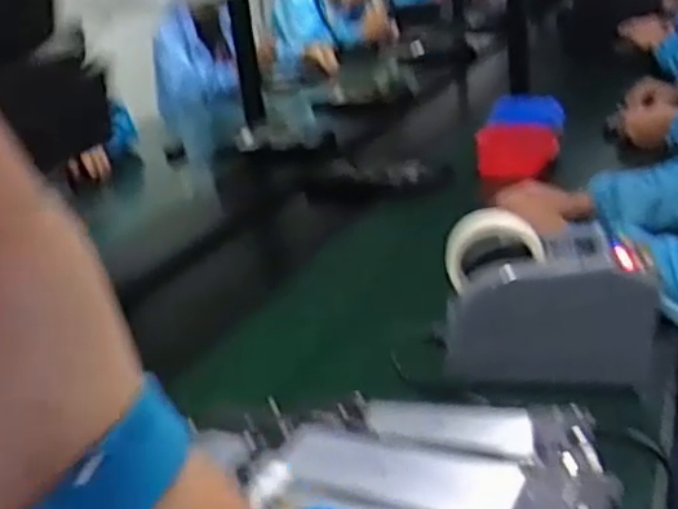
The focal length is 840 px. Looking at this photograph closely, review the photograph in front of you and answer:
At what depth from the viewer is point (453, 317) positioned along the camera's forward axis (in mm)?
876

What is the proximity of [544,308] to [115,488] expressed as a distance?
71.8cm

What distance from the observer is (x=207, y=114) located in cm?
255.6

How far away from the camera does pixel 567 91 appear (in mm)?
2010

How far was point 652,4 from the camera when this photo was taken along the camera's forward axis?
2.697 m

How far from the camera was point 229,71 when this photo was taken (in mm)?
2745

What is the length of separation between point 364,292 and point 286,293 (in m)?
0.156

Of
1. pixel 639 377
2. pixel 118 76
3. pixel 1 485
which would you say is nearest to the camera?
pixel 1 485

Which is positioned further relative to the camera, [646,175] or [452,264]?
[646,175]

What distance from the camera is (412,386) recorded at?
853mm

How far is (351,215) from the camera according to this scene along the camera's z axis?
5.635ft

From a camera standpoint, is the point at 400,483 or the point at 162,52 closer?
the point at 400,483

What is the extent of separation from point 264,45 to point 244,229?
128.9cm

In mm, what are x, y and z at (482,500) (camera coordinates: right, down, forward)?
(69, 118, 404)

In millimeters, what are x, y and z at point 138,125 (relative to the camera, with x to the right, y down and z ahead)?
(-488, -313, 2047)

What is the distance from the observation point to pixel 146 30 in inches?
107.32

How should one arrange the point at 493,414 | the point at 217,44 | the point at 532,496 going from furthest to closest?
the point at 217,44 > the point at 493,414 > the point at 532,496

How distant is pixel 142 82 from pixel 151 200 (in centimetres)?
83.5

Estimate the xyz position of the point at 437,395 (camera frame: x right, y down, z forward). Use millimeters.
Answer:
(100, 144, 852)

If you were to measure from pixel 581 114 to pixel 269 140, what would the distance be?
76.0 centimetres

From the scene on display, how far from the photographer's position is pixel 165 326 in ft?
4.567

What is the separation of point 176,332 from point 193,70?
4.938ft

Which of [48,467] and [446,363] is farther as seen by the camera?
[446,363]
